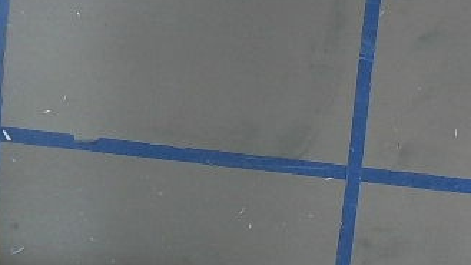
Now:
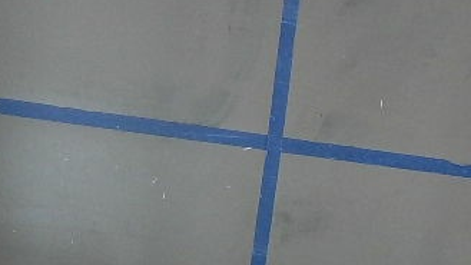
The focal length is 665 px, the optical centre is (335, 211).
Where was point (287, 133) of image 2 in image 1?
[365, 163]
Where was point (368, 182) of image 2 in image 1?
[445, 208]
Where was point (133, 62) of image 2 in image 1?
[222, 101]
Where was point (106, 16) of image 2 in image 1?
[197, 59]
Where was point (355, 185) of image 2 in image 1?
[432, 211]
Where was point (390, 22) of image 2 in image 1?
[463, 54]
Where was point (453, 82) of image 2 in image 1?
out of view
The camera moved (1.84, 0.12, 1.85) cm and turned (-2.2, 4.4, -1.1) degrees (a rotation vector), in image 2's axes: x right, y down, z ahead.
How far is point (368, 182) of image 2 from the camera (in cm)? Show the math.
In image 1: (445, 208)
Lens distortion: small
Without the rotation = (445, 208) rotated by (2.2, -4.4, 1.1) degrees = (393, 184)
Disparity in x = 393 - 368 = 25 px
Pixels from centre = 393 - 335 = 58 px
Depth = (focal length * move right - pixels from centre * move ahead) / disparity = (665 * 1.84 - 58 * 1.85) / 25 = (1223.6 - 107.3) / 25 = 1116.3 / 25 = 44.7 cm
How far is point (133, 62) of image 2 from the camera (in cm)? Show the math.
In image 1: (222, 101)
Lens distortion: small
Without the rotation = (222, 101) rotated by (2.2, -4.4, 1.1) degrees = (170, 70)
Disparity in x = 170 - 133 = 37 px
Pixels from centre = 170 - 335 = -165 px
Depth = (focal length * move right - pixels from centre * move ahead) / disparity = (665 * 1.84 - (-165) * 1.85) / 37 = (1223.6 - (-305.25)) / 37 = 1528.85 / 37 = 41.3 cm
